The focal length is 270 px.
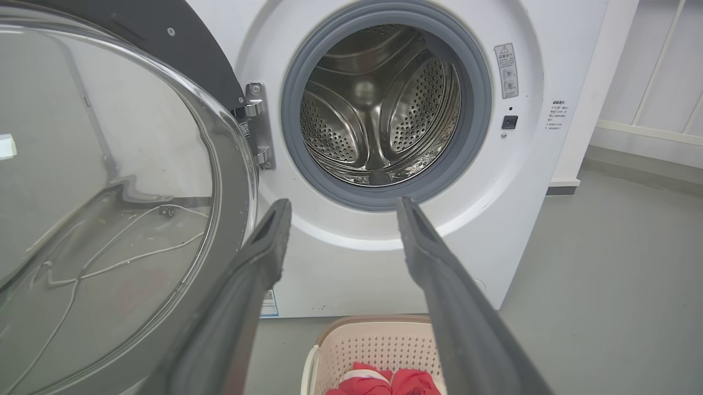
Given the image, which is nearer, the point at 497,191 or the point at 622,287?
the point at 497,191

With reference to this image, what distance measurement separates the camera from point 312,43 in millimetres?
381

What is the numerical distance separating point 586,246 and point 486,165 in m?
0.717

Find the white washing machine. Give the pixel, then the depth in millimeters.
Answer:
(352, 264), 548 millimeters

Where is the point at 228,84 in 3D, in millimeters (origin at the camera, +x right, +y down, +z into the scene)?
(-152, -129, 334)

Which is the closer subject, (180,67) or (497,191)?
(180,67)

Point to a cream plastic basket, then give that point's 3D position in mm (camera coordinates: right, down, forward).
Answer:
(373, 334), at (43, 276, 502)

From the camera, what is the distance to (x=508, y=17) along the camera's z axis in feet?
1.200

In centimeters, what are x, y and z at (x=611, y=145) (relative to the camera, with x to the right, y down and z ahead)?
(153.0, -24.8, 151.8)

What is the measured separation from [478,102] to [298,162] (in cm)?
30.9

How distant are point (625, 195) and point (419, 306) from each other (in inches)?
48.72

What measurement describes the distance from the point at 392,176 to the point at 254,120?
10.89 inches

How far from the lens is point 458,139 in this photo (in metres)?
0.472

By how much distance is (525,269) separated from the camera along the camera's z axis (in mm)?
794

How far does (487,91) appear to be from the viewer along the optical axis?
0.415m

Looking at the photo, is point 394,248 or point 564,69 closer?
point 564,69

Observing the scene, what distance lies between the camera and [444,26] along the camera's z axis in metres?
0.372

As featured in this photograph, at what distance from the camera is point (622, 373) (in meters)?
0.516

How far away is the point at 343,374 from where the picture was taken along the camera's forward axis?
513mm
